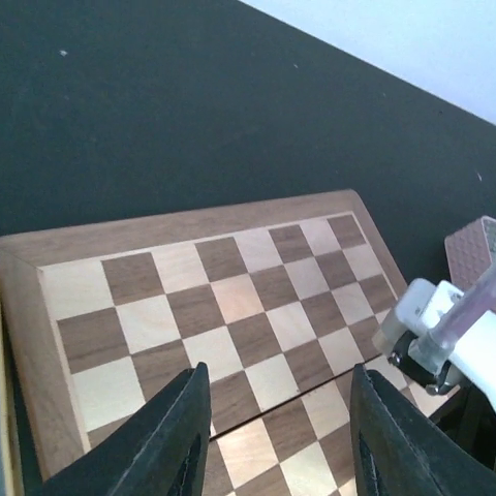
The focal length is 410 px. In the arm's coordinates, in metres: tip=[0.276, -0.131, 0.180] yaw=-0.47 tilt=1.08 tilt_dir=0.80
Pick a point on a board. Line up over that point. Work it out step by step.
Board: at (272, 291)
Going straight down, the gripper lands at: (134, 451)
Error right in the image ~ 0.070 m
Error up in the image ~ 0.104 m
Image right, in the arm's axes = (cos(yaw), sin(yaw)) = (cos(-0.47), sin(-0.47)) = (0.892, -0.453)
Image up, in the arm's axes = (-sin(yaw), cos(yaw)) = (0.453, 0.892)
Move = error right * image right + error up * image up = 0.070 * (0.892, -0.453) + 0.104 * (0.453, 0.892) = (0.110, 0.061) m
Goal = tip + move = (0.276, -0.131) + (0.110, 0.061) = (0.386, -0.070) m
Distance to move = sqrt(0.110**2 + 0.061**2) = 0.126 m
Lined up before moving (within 0.02 m)? 0.126 >= 0.02, so no
